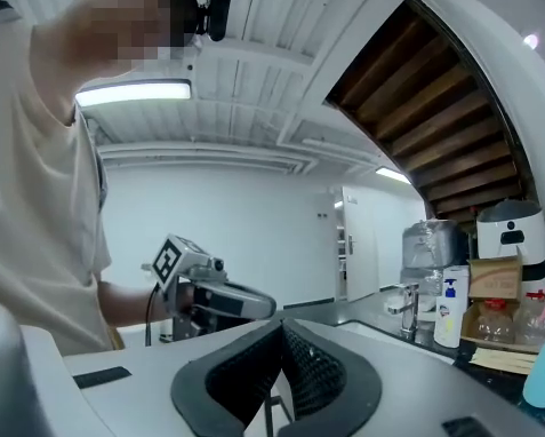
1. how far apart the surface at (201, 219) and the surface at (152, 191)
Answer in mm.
About 870 millimeters.
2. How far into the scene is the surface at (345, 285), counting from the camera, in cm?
About 264.5 centimeters.
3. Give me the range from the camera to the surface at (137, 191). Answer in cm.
About 222.6 centimeters.
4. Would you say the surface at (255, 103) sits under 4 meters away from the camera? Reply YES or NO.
YES.
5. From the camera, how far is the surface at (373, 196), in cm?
About 319.8 centimeters.
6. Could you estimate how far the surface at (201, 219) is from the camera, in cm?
About 235.1 centimeters.
